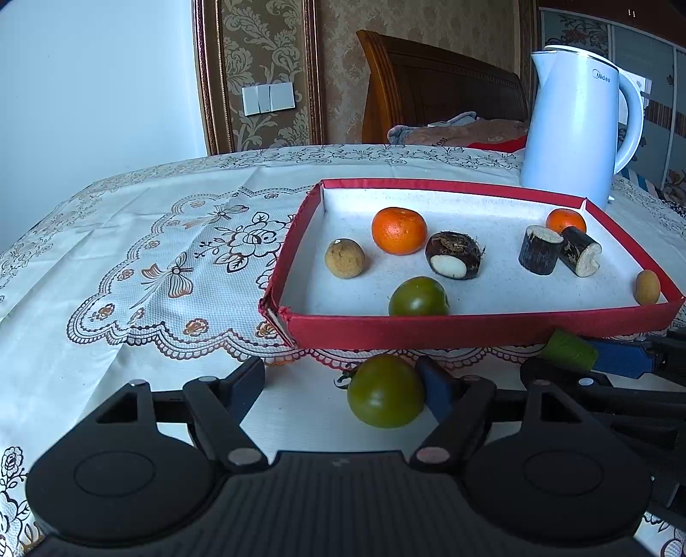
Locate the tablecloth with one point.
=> x=141, y=240
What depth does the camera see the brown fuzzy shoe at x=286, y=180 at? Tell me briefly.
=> No brown fuzzy shoe in view, so I can't say.
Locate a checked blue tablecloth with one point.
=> I can't spot any checked blue tablecloth.
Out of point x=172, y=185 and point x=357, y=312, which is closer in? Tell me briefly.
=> In the comparison between point x=172, y=185 and point x=357, y=312, the closer to the camera is point x=357, y=312.
